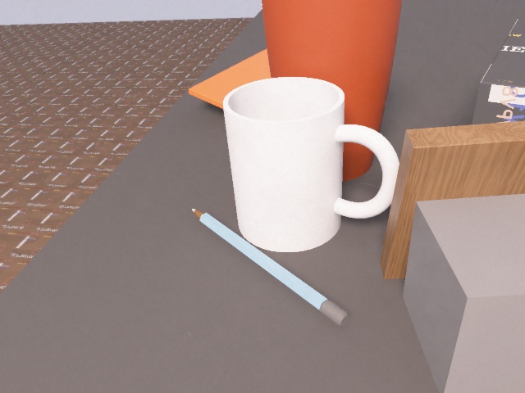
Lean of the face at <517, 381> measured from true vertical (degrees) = 0°
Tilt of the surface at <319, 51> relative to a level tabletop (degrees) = 87°
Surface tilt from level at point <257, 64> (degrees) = 13°
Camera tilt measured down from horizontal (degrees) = 34°
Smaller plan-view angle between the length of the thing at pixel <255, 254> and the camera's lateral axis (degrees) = 49°
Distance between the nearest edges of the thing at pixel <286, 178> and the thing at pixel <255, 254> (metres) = 0.004 m
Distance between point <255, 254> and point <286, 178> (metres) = 0.052 m
